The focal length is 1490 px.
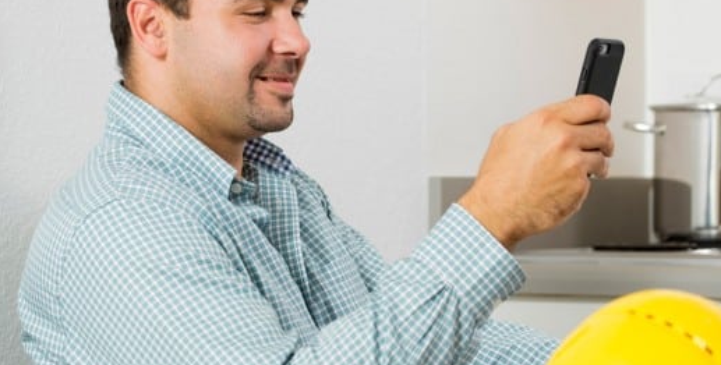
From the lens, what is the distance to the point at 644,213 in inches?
107

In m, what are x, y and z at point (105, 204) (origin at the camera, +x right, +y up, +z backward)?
(-0.19, -0.02, -1.12)

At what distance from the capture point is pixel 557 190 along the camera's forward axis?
1.03m

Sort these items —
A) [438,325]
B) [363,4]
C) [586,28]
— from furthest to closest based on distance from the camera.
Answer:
[586,28]
[363,4]
[438,325]

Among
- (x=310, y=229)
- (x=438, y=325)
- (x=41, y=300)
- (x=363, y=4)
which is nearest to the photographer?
(x=438, y=325)

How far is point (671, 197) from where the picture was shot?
238cm

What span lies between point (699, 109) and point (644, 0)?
462 mm

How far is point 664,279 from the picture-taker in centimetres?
197

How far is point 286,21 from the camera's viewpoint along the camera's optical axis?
52.4 inches

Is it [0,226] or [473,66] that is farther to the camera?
[473,66]

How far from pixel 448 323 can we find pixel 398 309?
0.04m

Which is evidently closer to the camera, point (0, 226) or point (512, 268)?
point (512, 268)

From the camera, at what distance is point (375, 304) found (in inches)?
40.3

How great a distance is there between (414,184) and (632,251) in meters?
0.38

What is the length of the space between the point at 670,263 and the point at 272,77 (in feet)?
2.97

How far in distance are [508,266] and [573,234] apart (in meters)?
1.49

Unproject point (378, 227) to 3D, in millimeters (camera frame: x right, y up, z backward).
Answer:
(25, -61, -2023)

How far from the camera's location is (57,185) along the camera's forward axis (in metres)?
1.40

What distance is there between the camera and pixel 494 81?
2.29 m

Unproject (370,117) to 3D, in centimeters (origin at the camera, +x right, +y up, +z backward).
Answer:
(1, 9, -201)

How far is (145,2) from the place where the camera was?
4.32 ft

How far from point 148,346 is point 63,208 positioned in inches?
6.7

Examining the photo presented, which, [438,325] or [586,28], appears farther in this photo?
[586,28]
